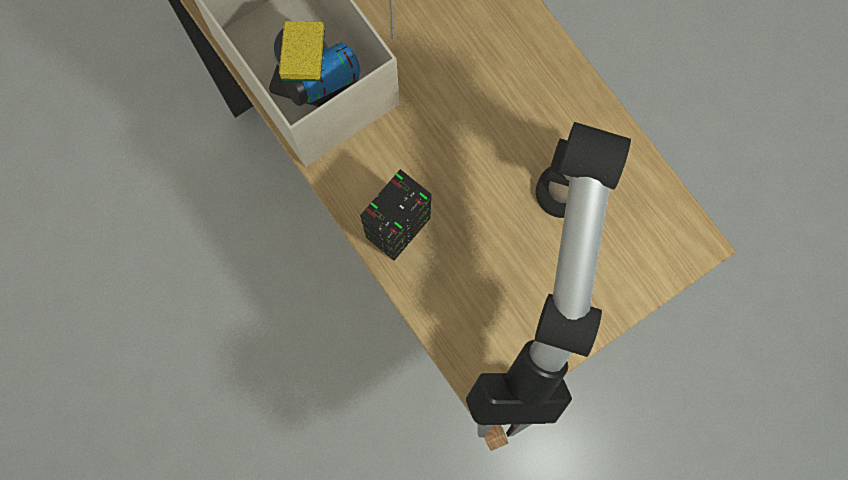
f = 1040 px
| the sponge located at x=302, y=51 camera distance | 1.67 m |
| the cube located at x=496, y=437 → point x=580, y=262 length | 0.35 m |
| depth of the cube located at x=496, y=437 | 1.58 m |
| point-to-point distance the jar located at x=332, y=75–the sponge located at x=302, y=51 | 0.06 m |
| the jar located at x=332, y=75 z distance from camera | 1.70 m |
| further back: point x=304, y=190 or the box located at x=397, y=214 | point x=304, y=190 |
